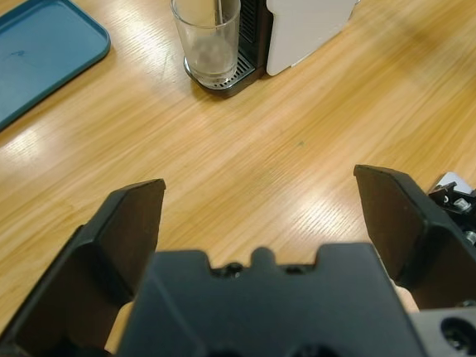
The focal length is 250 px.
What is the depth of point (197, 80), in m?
0.327
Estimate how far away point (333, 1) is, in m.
0.319
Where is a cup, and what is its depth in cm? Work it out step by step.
Position in the image: (206, 8)
Endpoints: (179, 35), (238, 35)
Size in pixels = 238 − 179 = 59 px
Actual size ≈ 6.5 cm
Depth = focal length × actual size ÷ size in pixels = 250 × 6.5 ÷ 59 = 27.5 cm
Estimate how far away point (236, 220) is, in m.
0.304
